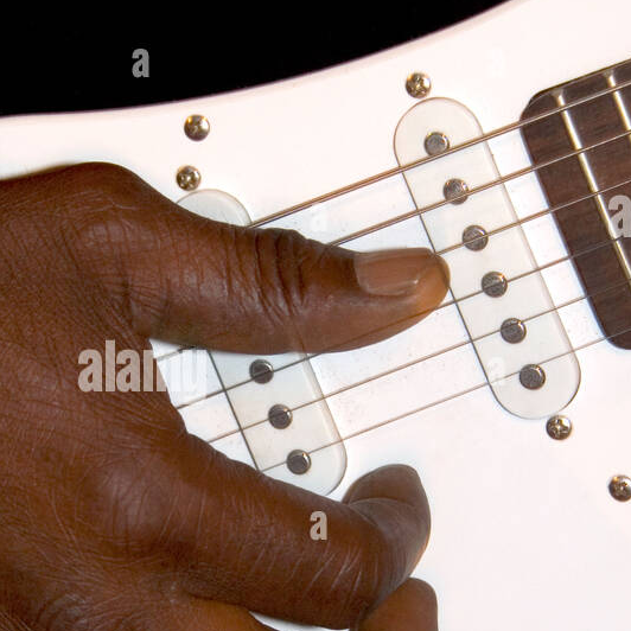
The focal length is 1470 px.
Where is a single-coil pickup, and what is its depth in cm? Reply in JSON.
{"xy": [485, 259], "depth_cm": 31.8}
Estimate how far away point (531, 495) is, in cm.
33.2
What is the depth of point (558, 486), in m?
0.330
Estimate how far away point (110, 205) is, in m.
0.299
